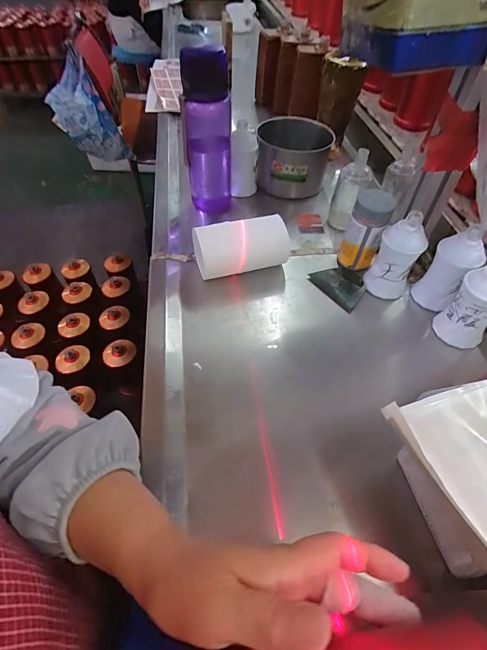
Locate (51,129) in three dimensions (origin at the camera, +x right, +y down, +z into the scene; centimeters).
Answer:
(-123.0, -125.0, 224.8)

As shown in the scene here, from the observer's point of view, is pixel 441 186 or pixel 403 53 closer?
pixel 403 53

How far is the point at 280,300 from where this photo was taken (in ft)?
1.63

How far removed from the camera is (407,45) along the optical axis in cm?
29.2

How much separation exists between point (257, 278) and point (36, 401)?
0.33 m

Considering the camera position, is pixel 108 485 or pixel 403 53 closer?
pixel 108 485

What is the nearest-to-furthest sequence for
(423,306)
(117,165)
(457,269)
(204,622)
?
1. (204,622)
2. (457,269)
3. (423,306)
4. (117,165)

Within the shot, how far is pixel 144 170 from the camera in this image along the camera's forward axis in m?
1.93

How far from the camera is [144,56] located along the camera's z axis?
2.10 metres

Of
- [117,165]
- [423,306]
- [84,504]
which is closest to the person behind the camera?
[84,504]

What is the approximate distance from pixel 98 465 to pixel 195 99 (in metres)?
0.47

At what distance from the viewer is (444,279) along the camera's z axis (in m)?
0.46

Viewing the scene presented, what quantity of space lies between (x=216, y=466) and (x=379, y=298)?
12.82 inches

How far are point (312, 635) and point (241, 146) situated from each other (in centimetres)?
61.7

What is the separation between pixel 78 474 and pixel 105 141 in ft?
4.07

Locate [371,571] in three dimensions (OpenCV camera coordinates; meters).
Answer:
(0.075, 0.145, 0.206)

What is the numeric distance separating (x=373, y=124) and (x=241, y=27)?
857 mm

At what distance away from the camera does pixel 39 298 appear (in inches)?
41.20

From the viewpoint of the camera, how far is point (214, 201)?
0.62 m

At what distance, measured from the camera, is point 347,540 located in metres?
0.21

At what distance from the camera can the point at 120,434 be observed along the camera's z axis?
0.982ft

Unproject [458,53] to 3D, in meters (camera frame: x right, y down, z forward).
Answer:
(0.184, -0.232, 0.301)

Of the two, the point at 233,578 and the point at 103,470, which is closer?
the point at 233,578
